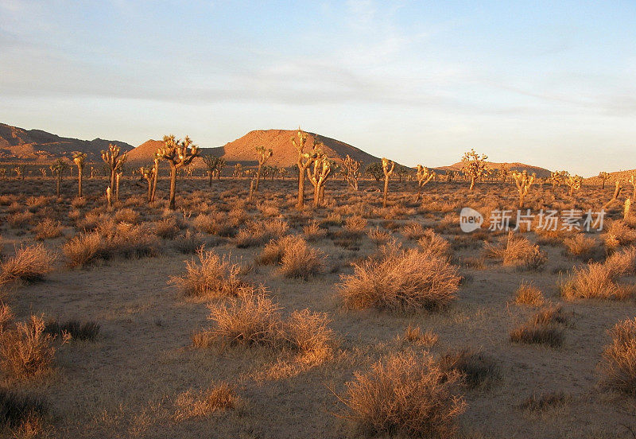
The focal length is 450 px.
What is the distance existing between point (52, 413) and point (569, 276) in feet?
34.9

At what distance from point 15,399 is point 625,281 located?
11.8m

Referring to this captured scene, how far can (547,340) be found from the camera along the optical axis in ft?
20.9

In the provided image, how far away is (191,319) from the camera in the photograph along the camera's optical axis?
24.1 feet

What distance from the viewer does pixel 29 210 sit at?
2381 centimetres

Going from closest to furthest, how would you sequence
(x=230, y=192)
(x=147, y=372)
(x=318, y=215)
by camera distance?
(x=147, y=372)
(x=318, y=215)
(x=230, y=192)

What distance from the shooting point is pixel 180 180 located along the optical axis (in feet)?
219

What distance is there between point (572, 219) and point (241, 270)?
62.8 ft

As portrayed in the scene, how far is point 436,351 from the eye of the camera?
5.98 m

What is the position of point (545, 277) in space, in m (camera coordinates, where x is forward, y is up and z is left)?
(10.91, -1.43, -5.58)

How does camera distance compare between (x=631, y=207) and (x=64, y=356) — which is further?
(x=631, y=207)

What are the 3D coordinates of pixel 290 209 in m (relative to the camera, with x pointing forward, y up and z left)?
(27.95, 0.62, 1.72)

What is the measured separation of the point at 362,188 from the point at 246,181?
20.8 meters

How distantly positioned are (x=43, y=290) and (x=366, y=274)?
20.6 ft

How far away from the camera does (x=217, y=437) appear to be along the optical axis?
3904 millimetres

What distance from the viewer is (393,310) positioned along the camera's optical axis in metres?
7.69

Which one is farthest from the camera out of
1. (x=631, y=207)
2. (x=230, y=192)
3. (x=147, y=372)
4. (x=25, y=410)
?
(x=230, y=192)

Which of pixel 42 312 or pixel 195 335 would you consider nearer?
pixel 195 335

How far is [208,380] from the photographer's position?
503 centimetres

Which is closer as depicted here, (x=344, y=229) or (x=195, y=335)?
(x=195, y=335)

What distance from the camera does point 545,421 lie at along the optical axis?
428cm

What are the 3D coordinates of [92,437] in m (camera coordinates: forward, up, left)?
(3.83, -1.88, 1.94)

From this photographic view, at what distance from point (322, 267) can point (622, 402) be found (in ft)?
22.5
